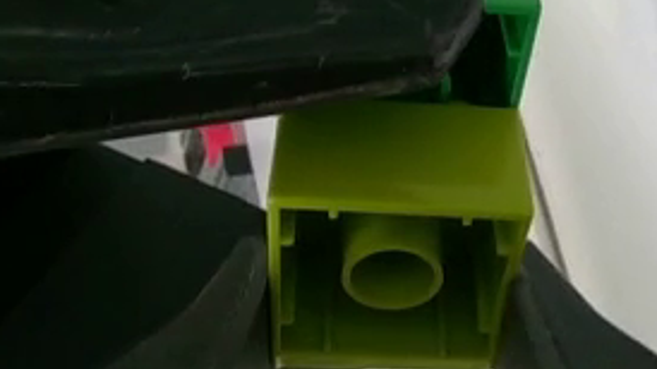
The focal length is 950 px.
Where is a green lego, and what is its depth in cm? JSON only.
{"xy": [399, 200], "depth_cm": 11.1}
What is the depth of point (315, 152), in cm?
11.5
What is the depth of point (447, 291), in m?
0.134
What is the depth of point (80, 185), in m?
0.175
